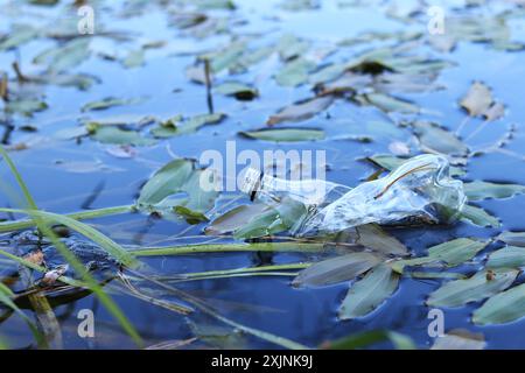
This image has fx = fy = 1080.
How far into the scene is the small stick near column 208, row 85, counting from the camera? 1.39 meters
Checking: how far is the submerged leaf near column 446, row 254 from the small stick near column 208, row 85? 0.52 meters
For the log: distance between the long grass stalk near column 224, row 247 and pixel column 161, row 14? 0.86 meters
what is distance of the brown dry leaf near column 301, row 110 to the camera 1.31 meters
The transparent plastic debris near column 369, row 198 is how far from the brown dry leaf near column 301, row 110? 0.30 meters
